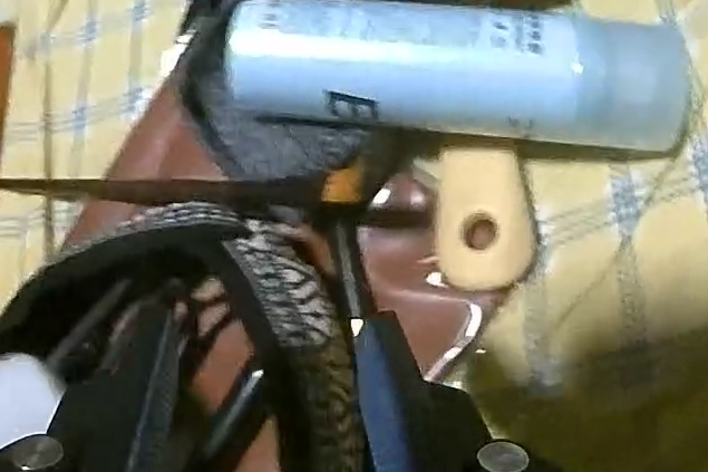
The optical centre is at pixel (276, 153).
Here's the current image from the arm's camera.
Taking the camera as the origin, where is the pale blue tube? Express it as x, y, z in centimetres along x right, y down, z forward. (7.4, -1.7, 15.6)
